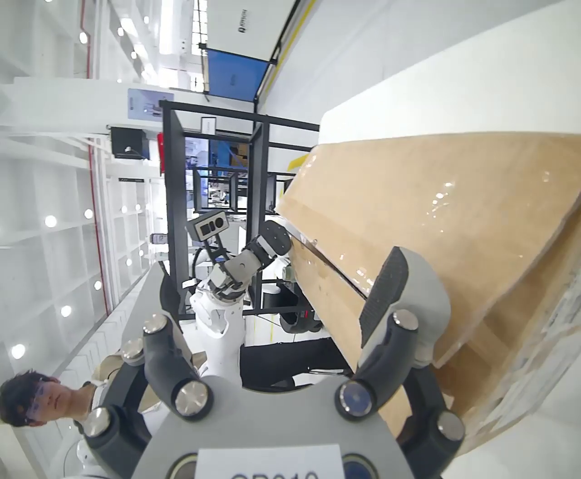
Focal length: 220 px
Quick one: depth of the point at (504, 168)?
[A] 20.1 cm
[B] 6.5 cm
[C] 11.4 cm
C
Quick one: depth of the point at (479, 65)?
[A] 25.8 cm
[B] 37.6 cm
A
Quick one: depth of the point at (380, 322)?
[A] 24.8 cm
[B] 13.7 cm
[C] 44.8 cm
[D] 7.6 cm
D
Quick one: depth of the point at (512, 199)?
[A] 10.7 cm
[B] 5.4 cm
A
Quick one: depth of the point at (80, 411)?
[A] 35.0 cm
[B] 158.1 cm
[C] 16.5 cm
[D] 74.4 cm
D
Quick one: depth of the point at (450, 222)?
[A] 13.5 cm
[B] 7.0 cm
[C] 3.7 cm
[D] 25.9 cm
A
